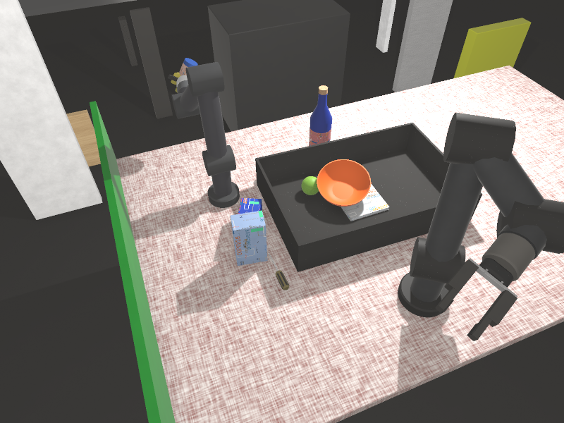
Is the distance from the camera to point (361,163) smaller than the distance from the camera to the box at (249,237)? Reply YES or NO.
NO
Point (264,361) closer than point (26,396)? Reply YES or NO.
YES
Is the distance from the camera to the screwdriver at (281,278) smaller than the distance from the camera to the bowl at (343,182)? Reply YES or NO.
YES
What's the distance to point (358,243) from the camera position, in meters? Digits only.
1.29
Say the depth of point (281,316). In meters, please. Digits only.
1.18
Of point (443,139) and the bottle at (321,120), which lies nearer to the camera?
bottle at (321,120)
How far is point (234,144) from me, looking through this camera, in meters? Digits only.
1.70
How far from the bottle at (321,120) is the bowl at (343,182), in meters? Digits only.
0.22
